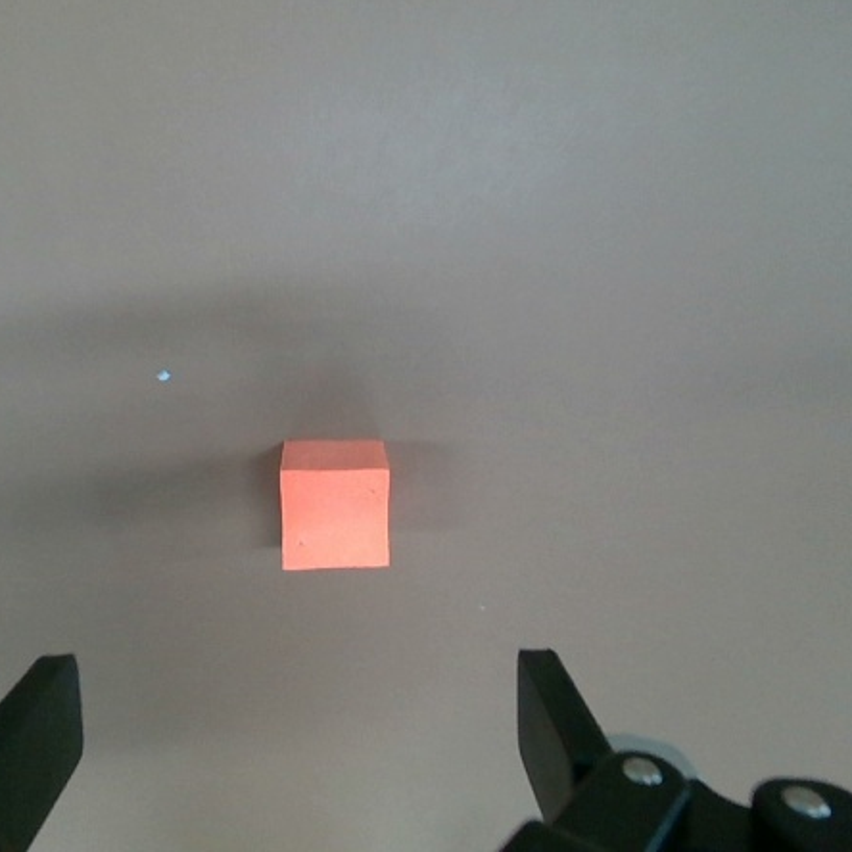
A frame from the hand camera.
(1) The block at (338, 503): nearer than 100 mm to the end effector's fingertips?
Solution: no
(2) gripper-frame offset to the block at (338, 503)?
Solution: right by 8 mm, down by 32 mm, forward by 258 mm
